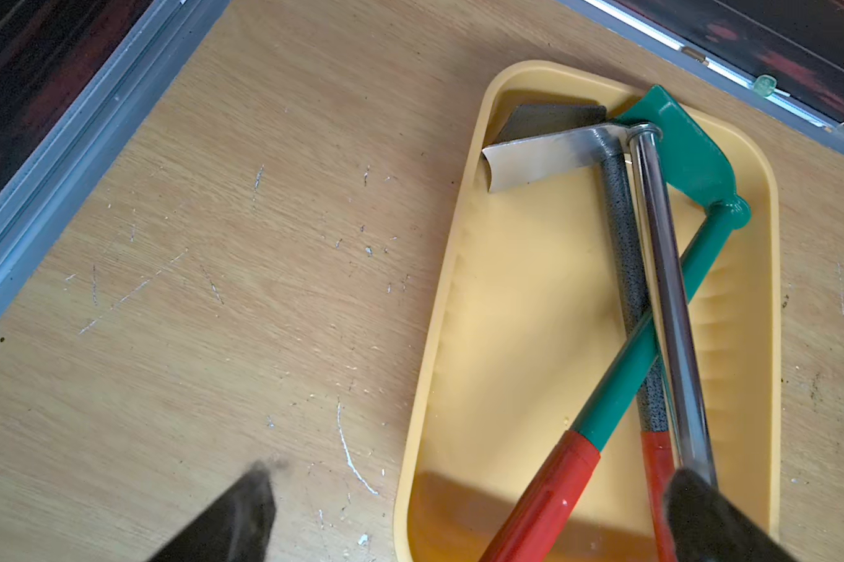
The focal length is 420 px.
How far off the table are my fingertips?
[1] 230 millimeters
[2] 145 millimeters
1
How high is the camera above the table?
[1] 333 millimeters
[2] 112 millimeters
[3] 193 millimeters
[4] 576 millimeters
1
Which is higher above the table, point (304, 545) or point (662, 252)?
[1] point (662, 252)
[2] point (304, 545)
1
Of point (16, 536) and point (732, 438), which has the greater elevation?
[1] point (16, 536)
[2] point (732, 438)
2
